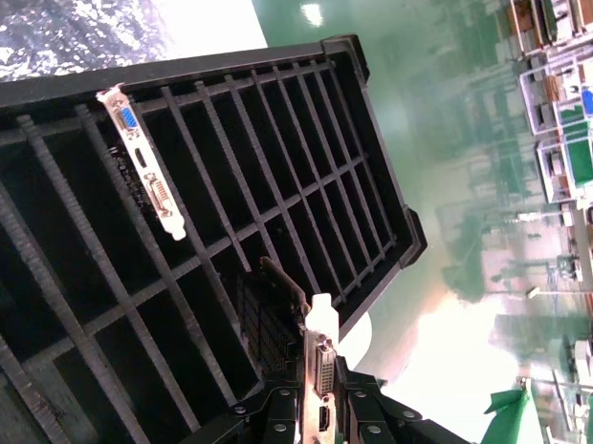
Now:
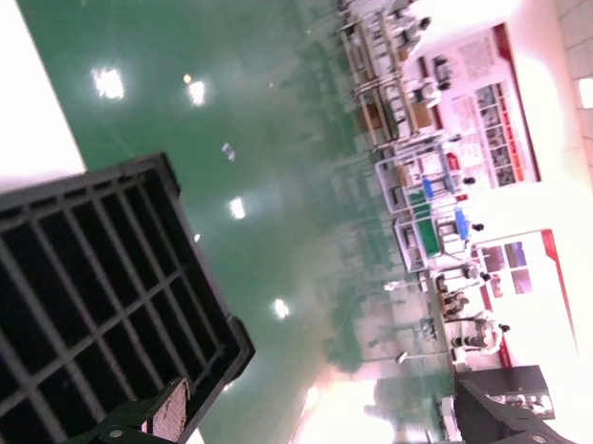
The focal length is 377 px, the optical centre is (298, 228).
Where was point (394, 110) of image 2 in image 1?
[554, 3]
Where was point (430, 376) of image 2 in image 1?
[564, 316]
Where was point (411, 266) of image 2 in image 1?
[553, 196]
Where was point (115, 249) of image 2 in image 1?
[313, 124]
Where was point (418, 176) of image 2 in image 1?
[576, 87]
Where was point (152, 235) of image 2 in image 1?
[339, 116]
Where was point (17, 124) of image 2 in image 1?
[219, 14]
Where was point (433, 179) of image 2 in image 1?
out of view
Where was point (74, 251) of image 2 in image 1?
[284, 122]
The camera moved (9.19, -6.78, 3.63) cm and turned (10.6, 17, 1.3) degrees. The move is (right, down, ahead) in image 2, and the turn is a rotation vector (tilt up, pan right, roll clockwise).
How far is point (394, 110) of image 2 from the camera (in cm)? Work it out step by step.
Same point in image 1: (554, 3)
Lens distortion: small
Corrected for the turn = (554, 3) rotated by (-10.6, -17, -1.3) degrees = (398, 107)
Parallax in x = 398 − 394 = 4 px, too small to triangulate
Depth by eye ≈ 652.8 cm
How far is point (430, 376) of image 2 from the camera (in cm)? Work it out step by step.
Same point in image 1: (564, 316)
Lens distortion: small
Corrected for the turn = (564, 316) rotated by (-10.6, -17, -1.3) degrees = (434, 370)
Parallax in y = 370 − 376 = -6 px, too small to triangulate
Depth by eye ≈ 653.2 cm
